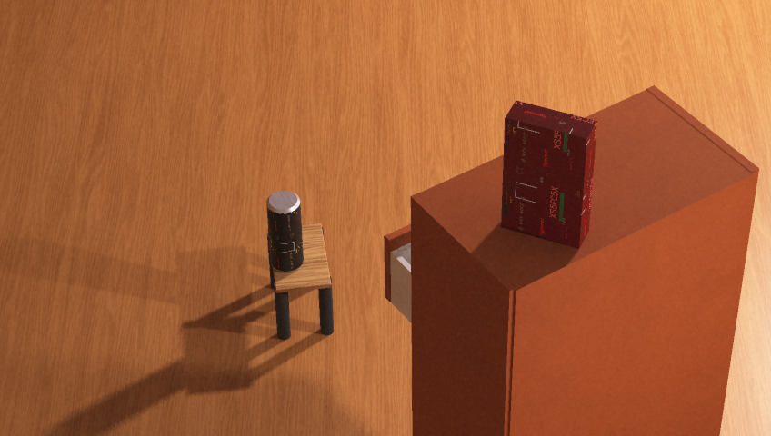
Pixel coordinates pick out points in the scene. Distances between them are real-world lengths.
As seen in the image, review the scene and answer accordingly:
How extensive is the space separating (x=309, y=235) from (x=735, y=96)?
928 millimetres

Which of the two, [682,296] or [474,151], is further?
[474,151]

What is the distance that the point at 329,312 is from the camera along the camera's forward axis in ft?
10.427

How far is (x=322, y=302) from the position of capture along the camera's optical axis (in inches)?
124.57

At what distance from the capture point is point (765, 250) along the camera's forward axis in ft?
10.988

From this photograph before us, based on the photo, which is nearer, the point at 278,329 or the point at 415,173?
the point at 278,329

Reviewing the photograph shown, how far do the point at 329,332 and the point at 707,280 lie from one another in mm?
835

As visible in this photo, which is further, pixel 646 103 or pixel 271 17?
pixel 271 17

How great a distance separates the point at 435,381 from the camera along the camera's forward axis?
2611 mm

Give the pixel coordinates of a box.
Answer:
(547, 173)

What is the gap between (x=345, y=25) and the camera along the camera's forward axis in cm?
384.3

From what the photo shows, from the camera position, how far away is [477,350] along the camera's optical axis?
246.1 cm

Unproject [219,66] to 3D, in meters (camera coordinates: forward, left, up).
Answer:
(3.751, 0.316, 0.288)

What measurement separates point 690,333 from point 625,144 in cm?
27.8

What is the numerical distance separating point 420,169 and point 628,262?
1.127m

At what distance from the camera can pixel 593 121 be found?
2.284 m

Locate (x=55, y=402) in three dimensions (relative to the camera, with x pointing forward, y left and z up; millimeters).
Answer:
(3109, 521, -292)

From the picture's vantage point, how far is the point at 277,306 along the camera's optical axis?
124.30 inches
